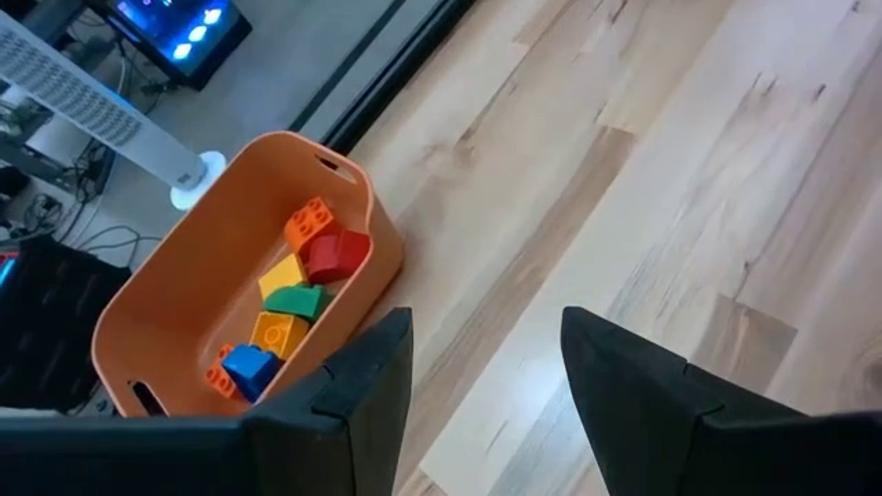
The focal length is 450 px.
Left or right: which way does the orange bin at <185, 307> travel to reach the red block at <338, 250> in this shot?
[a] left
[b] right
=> b
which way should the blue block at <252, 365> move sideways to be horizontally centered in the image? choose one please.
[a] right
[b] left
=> a
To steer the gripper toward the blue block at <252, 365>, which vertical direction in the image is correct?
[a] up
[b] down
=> b
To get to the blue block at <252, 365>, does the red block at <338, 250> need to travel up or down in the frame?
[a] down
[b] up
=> a
